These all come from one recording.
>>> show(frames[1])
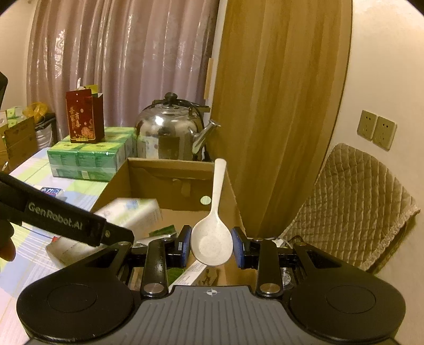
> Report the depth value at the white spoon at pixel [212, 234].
5.1 inches.
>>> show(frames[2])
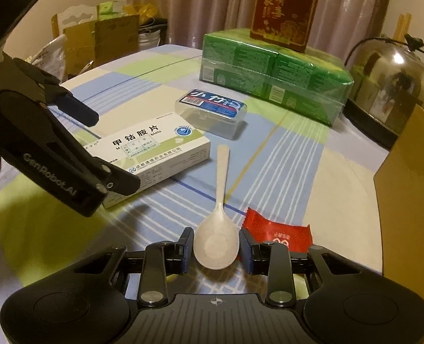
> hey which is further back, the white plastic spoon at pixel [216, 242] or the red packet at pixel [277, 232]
The red packet.
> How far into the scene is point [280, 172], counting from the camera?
9.1 inches.
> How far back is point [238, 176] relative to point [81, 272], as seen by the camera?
6.1 inches.
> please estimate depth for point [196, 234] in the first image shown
5.1 inches.
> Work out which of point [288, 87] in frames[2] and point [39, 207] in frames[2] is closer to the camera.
Point [39, 207] in frames[2].
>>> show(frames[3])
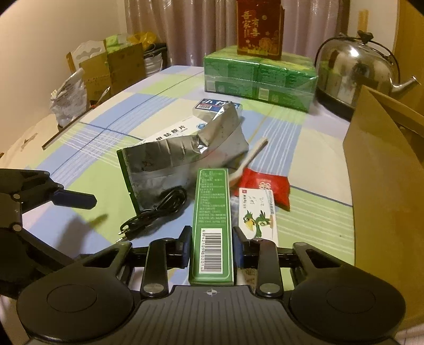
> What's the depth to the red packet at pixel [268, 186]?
8.8 inches.
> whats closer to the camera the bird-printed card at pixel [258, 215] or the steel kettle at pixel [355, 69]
The bird-printed card.
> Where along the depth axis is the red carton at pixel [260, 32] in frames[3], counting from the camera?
13.4 inches.
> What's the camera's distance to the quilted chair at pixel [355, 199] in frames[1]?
18.0 inches.
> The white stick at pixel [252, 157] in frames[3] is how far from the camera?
11.1 inches.
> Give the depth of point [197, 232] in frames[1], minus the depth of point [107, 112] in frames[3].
-11.2 inches.
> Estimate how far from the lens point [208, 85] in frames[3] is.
17.2 inches.
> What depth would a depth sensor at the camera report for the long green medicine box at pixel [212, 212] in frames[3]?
5.1 inches.
